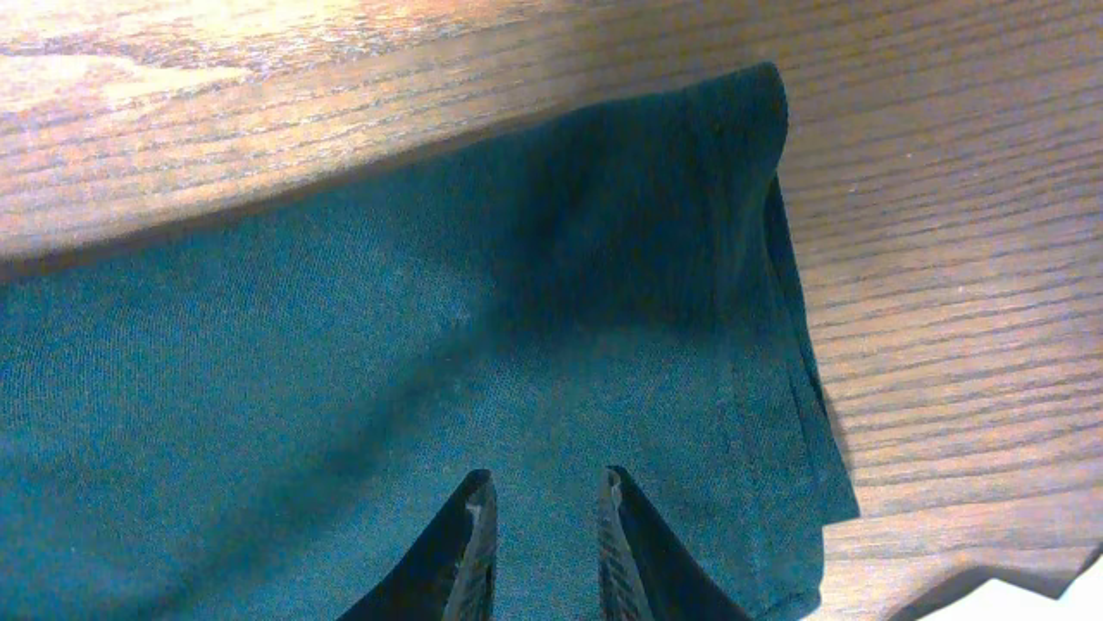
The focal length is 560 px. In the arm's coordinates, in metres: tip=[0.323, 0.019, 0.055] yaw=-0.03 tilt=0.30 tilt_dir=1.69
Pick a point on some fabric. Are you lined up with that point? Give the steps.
Fabric: at (514, 311)
Spot straight below the gripper: (557, 403)
Offset right in the image ≈ -0.012 m
Offset up in the image ≈ 0.027 m
Image right, in the arm's axes = (cos(yaw), sin(yaw)) = (cos(-0.03), sin(-0.03)) = (1.000, -0.030)
Image up, in the arm's axes = (-sin(yaw), cos(yaw)) = (0.030, 1.000)
Move = offset right * image right + offset up * image up = -0.012 * (1.000, -0.030) + 0.027 * (0.030, 1.000) = (-0.011, 0.027) m
Target = tip + move = (0.323, 0.019) + (-0.011, 0.027) = (0.312, 0.046) m
Length of the move = sqrt((-0.011)^2 + 0.027^2) = 0.029 m
Lined up (within 0.02 m)? 0.029 >= 0.02, so no
